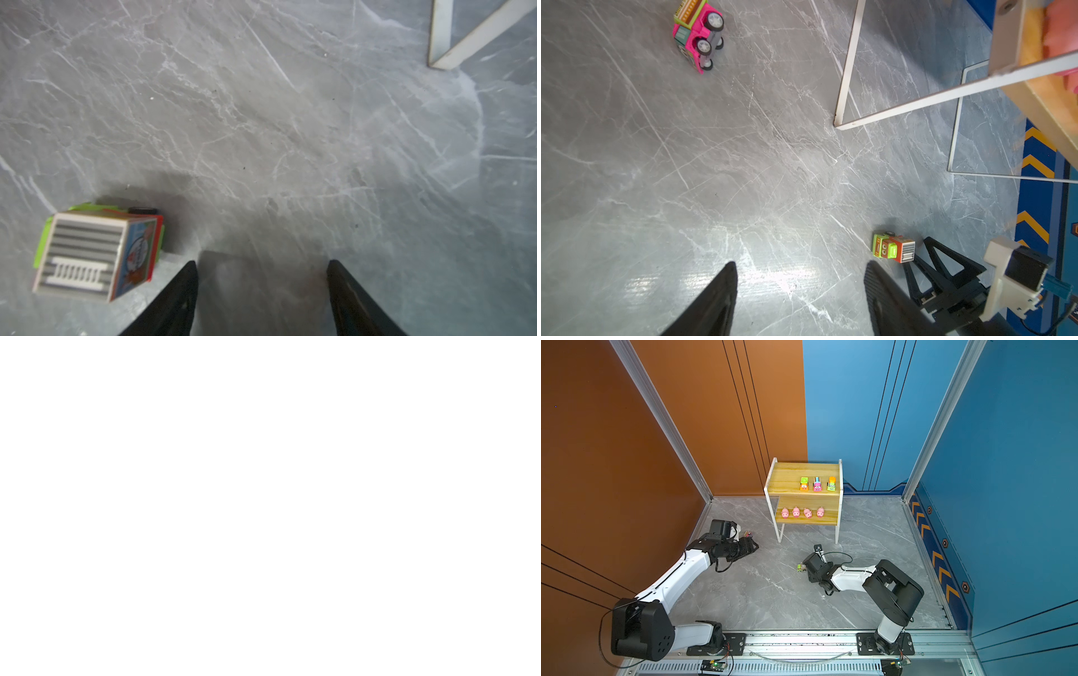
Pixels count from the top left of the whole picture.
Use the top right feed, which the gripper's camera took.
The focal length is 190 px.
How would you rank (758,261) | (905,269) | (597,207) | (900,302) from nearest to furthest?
1. (900,302)
2. (597,207)
3. (758,261)
4. (905,269)

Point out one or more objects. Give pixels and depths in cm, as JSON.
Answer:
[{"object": "car", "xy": [697, 35], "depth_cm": 15.0}]

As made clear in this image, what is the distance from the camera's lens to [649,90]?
0.520 ft

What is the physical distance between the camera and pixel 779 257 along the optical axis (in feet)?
0.706

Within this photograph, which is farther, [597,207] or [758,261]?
[758,261]

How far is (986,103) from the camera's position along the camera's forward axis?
1.444ft

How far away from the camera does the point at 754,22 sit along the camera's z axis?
0.641ft

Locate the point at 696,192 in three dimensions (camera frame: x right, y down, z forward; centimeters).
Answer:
(-10.0, 2.5, 17.6)

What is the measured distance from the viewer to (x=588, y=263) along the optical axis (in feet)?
0.475

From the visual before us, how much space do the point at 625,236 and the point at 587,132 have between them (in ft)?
0.263

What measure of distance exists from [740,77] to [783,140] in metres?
0.075

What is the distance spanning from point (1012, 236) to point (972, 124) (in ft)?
1.229

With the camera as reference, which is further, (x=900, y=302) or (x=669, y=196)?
(x=669, y=196)

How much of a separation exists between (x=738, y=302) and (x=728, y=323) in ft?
0.449

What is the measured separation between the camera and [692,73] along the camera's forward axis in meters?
0.172

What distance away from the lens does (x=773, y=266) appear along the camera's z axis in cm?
21.3

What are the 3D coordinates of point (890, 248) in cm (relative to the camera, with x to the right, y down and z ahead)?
(12.5, 11.1, 26.6)

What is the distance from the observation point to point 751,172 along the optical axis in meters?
0.198
